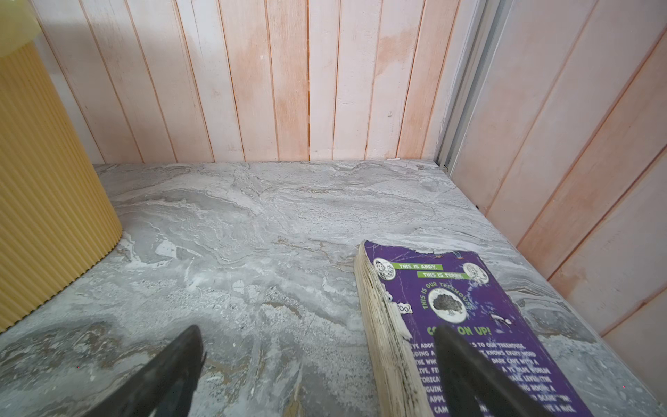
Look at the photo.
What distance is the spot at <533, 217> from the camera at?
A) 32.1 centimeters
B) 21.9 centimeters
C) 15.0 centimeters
A)
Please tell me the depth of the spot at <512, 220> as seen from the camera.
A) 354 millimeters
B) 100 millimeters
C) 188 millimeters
A)
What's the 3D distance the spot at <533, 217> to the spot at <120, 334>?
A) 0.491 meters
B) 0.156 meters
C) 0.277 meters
A)
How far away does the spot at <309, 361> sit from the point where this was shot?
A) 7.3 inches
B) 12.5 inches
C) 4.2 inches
A)
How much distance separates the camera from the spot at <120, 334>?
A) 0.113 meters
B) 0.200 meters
B)
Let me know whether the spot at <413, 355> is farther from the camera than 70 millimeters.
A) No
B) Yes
B)
